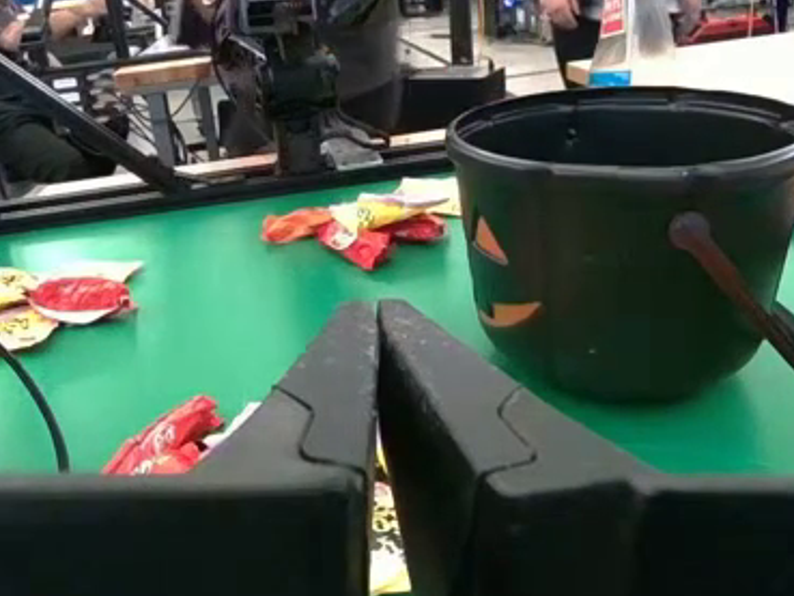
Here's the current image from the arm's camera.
**Suppose you drive the end effector forward by 270 millimetres. Would you still come up short of the red candy at (364, 246)?**
yes

